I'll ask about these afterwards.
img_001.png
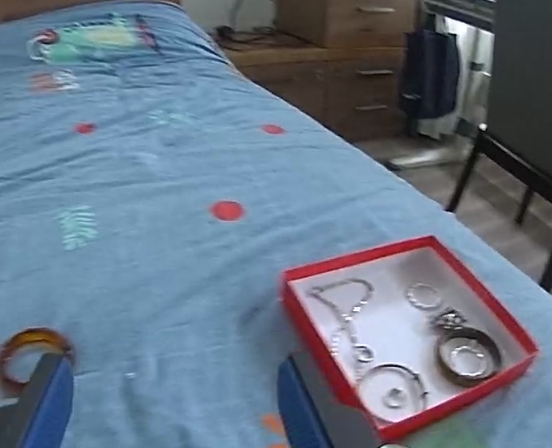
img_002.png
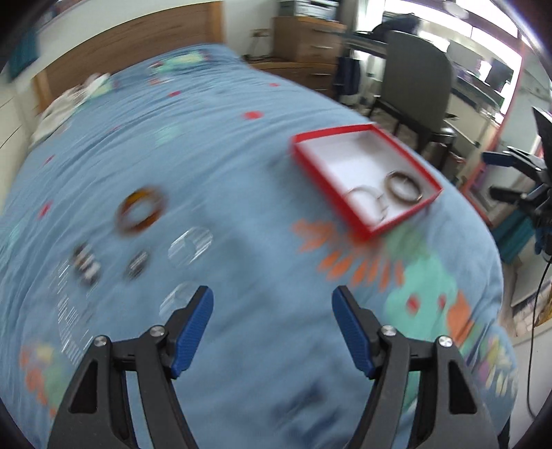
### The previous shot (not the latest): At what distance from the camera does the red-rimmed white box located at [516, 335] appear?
Approximately 18 inches.

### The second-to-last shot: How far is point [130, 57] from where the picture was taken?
Its depth is about 51 inches.

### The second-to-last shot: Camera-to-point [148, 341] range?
18 inches or so.

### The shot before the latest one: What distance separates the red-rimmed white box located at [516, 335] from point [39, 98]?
It's about 41 inches.

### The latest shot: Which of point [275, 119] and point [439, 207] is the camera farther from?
Point [275, 119] is the more distant one.

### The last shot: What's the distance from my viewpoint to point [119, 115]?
Estimated at 20 inches.

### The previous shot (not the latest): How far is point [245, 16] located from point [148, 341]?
roughly 72 inches

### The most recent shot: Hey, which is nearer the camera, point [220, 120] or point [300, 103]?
Point [220, 120].

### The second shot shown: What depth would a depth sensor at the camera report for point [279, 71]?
Estimated at 50 inches.

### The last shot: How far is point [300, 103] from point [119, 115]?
Estimated: 24 inches.

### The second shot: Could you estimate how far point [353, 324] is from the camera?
The depth is 3 inches.

